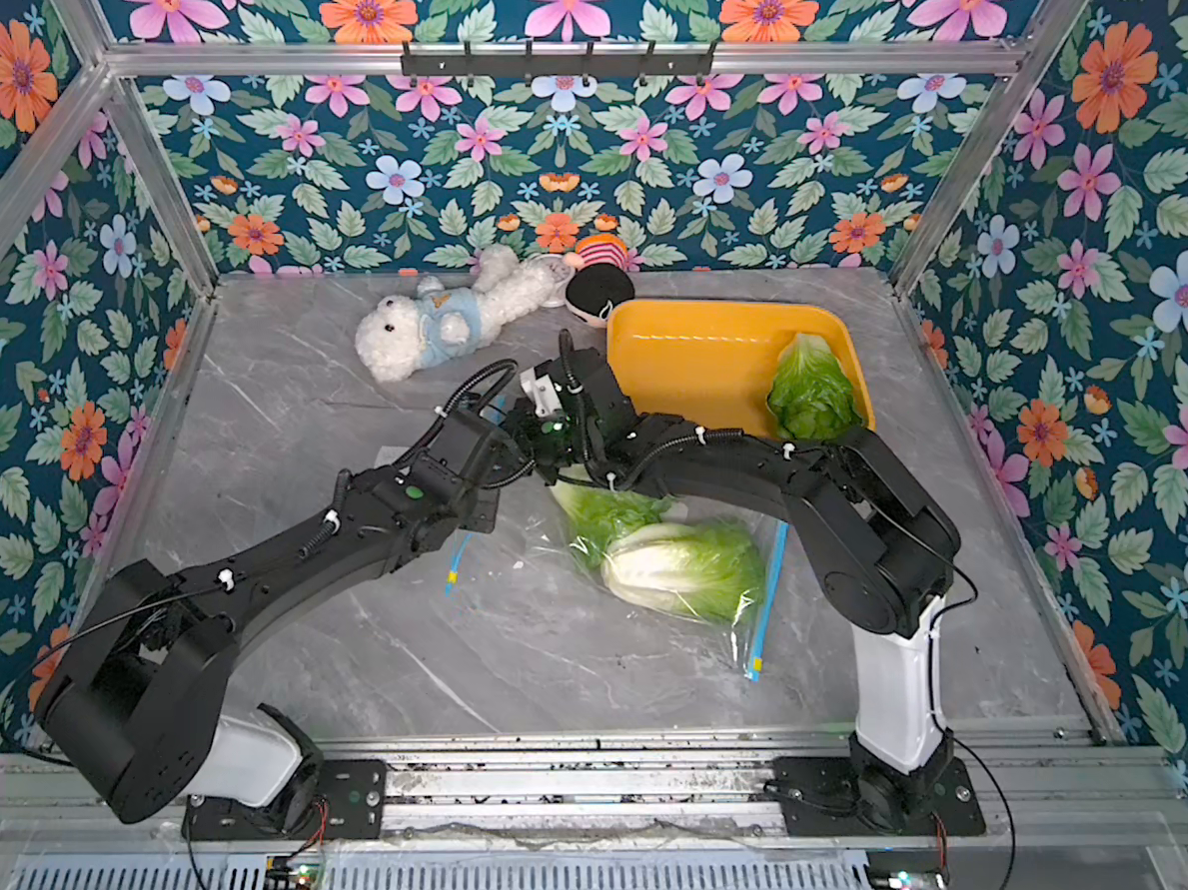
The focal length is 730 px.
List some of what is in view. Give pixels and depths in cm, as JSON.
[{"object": "clear zipper bag blue seal", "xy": [707, 566], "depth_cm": 82.3}, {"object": "aluminium mounting rail", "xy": [592, 779], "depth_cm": 76.7}, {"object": "black striped plush toy", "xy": [599, 278], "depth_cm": 113.4}, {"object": "white plush bunny blue shirt", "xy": [396, 337], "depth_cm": 104.5}, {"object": "yellow plastic tray", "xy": [705, 359], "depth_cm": 110.8}]
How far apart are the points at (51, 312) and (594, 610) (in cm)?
75.2
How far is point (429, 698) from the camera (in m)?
0.82
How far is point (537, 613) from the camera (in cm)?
88.1
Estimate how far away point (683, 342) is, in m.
1.14
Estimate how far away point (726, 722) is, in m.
0.81
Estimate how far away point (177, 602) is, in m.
0.46
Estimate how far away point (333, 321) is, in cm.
117.4
